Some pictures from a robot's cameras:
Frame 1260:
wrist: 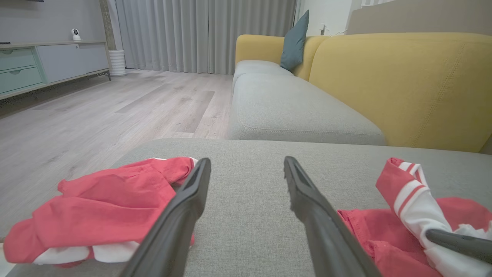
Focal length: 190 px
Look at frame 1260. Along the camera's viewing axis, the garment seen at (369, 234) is twenty-one centimetres out.
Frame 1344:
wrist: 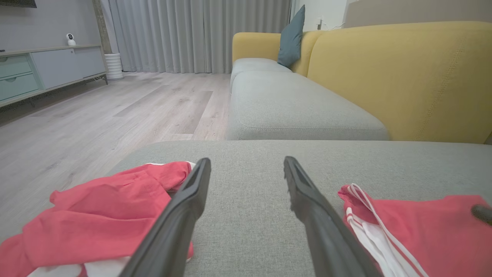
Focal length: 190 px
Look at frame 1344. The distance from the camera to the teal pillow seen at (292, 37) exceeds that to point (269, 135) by one hundred eight centimetres.
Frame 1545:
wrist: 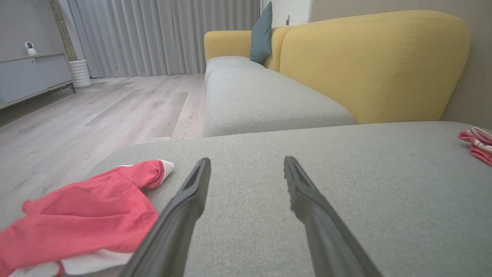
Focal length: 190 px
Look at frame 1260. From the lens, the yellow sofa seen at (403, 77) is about sixty-five centimetres away.
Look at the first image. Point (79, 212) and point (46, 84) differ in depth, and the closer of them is point (79, 212).
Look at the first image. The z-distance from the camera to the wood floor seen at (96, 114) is one hundred forty-seven centimetres.
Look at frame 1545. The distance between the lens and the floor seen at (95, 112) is one hundred seventy-three centimetres.
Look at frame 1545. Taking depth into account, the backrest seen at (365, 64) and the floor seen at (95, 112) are two hundred fourteen centimetres apart.
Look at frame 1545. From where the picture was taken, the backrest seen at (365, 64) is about sixty-eight centimetres away.
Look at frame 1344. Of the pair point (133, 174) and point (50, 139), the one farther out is point (50, 139).
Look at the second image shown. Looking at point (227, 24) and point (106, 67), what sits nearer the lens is point (106, 67).
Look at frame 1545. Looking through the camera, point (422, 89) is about sixty centimetres away.
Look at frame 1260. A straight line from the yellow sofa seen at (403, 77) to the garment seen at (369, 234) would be seventy-one centimetres long.
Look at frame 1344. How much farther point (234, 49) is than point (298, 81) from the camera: one hundred forty-nine centimetres.
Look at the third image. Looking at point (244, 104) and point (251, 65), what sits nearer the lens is point (244, 104).
